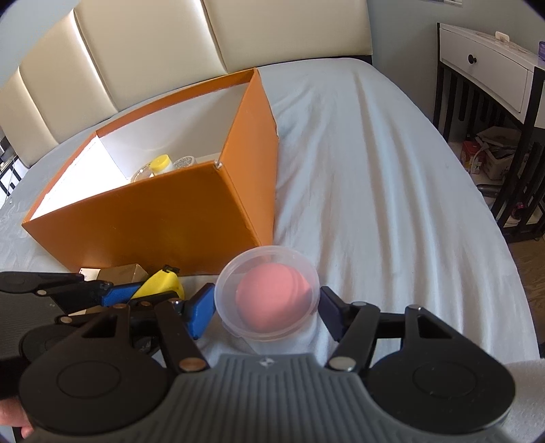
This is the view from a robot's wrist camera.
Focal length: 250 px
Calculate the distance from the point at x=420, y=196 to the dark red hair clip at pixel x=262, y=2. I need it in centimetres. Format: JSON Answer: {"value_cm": null}
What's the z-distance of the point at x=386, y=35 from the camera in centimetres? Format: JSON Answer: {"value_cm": 56.0}
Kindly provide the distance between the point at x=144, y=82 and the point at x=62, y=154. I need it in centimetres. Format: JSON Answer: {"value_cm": 44.8}
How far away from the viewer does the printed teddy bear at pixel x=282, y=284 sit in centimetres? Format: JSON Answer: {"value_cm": null}
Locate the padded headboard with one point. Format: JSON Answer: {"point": [170, 51]}
